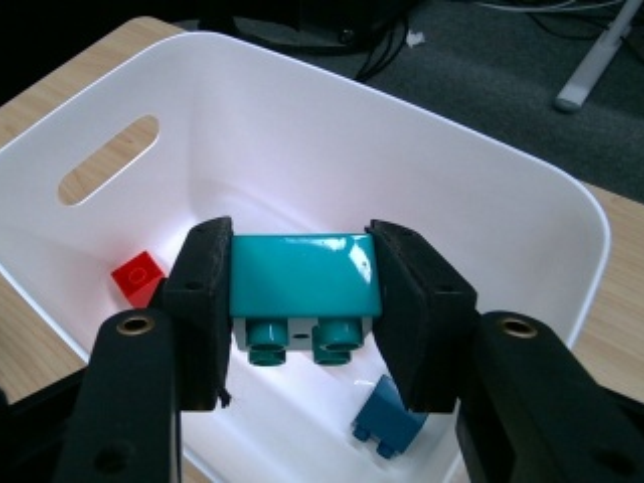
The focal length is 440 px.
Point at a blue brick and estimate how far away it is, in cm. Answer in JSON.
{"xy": [383, 415], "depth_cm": 25.2}
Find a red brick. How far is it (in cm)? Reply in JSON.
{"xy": [139, 278], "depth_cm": 32.1}
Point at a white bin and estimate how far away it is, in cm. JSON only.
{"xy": [292, 111], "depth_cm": 27.1}
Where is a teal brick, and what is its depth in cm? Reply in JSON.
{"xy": [302, 278], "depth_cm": 9.8}
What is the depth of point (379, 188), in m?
0.268
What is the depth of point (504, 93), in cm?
137.7
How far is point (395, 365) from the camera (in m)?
0.088
